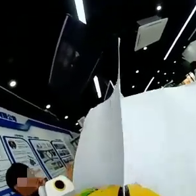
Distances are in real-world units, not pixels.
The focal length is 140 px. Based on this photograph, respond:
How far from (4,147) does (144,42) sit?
363.7 centimetres

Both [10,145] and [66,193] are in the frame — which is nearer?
[66,193]

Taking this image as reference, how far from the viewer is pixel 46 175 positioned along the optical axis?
2127 millimetres

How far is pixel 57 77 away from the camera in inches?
39.37

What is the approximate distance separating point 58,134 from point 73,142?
96.3 cm

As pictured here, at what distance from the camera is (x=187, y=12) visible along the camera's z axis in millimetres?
3019

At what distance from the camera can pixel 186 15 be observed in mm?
3110

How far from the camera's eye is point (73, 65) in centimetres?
83.9

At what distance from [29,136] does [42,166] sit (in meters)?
0.690

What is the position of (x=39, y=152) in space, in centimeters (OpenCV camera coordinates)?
(-125.2, 103.7, 251.6)

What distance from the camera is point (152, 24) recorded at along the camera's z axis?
2.680m

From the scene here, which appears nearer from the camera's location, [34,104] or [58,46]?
[58,46]

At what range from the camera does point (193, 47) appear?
5.070m

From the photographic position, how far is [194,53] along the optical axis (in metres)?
5.030

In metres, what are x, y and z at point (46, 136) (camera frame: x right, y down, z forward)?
(-1.403, 0.954, 3.418)

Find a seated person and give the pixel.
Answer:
(21, 183)

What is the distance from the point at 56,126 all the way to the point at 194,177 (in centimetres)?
490.5

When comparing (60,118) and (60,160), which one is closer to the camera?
(60,160)
